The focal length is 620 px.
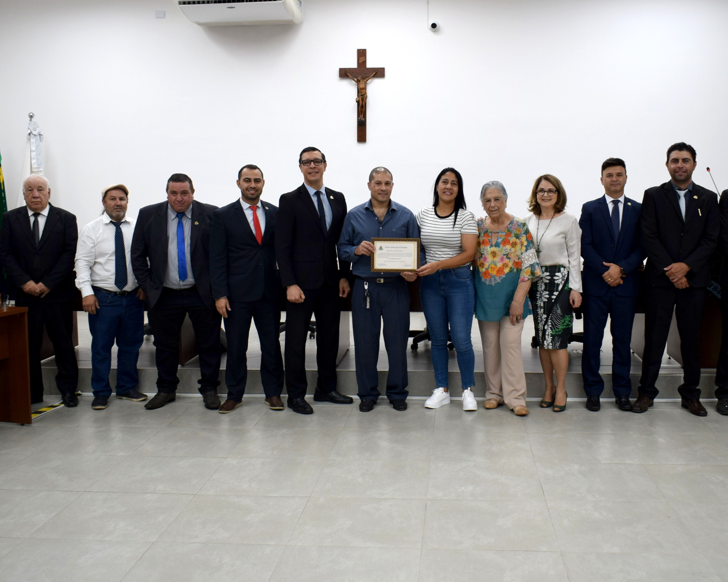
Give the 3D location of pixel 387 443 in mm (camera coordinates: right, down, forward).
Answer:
(137, 855, 3499)

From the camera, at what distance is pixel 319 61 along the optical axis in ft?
22.0

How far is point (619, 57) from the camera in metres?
6.34

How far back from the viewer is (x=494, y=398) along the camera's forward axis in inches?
159

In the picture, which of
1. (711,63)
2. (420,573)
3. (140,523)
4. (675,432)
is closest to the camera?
(420,573)

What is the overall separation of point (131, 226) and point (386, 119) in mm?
3276

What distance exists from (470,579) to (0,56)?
768 centimetres

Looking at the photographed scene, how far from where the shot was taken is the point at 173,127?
699 cm

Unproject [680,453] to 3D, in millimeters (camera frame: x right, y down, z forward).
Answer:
(1686, 865, 3230)

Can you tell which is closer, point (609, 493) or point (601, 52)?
point (609, 493)

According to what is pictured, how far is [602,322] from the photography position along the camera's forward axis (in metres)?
3.89

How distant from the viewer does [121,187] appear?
14.4 ft

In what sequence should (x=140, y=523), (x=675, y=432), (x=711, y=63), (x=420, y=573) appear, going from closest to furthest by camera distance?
(x=420, y=573) → (x=140, y=523) → (x=675, y=432) → (x=711, y=63)

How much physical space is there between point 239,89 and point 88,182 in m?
2.06

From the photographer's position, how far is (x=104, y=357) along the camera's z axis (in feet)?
14.2

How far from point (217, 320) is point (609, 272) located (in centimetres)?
257

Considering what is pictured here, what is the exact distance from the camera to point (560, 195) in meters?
3.81

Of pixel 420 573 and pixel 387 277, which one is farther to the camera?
pixel 387 277

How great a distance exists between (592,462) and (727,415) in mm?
1291

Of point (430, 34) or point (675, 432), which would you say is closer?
point (675, 432)

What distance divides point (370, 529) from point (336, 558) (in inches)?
9.8

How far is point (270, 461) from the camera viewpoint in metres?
3.30

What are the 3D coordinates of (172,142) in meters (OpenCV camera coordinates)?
(-2.14, -1.68, 7.01)
